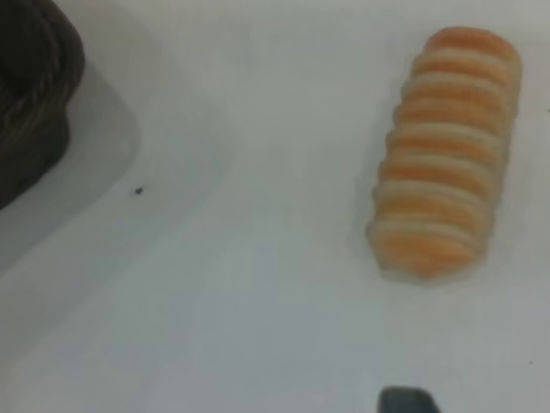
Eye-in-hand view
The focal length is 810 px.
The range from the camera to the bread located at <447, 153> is 426 millimeters.
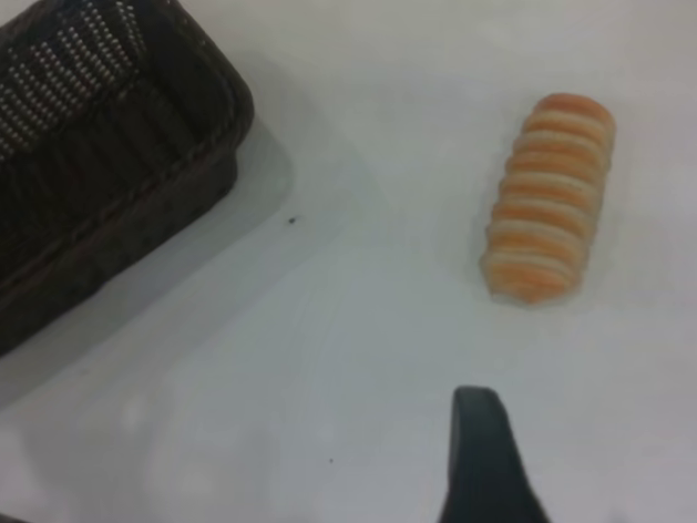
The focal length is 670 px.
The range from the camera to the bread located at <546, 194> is 422 millimeters.
